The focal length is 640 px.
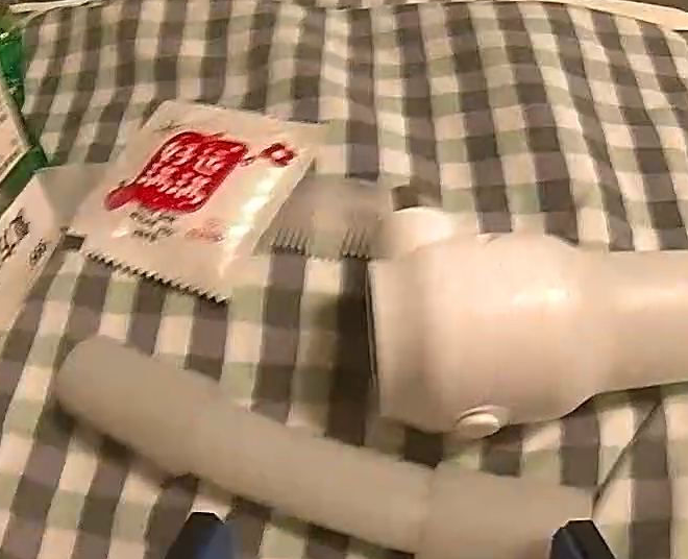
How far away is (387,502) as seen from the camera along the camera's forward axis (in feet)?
0.397

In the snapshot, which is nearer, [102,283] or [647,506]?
[647,506]

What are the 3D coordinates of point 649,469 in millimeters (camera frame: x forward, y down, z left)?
(129, 42, -69)

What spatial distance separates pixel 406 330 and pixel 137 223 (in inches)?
3.65

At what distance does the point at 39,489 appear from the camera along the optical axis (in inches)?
5.38

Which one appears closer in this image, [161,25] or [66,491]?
[66,491]

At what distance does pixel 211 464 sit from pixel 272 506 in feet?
0.052

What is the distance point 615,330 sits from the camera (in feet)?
0.413

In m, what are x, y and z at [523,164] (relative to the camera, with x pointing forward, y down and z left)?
(0.183, -0.035, -0.052)

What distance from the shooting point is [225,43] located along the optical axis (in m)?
0.227

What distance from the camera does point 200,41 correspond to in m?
0.230

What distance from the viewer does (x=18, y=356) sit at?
0.160m

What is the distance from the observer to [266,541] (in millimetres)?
128

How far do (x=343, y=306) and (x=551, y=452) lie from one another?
63mm

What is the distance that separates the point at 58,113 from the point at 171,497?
6.36 inches

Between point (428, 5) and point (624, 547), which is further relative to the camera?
point (428, 5)

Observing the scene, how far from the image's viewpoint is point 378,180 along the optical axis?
18.3 cm

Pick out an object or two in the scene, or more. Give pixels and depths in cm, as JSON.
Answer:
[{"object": "long white tube", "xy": [311, 455], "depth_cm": 12.9}, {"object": "red-and-white sachet", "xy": [196, 194], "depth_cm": 17.9}]
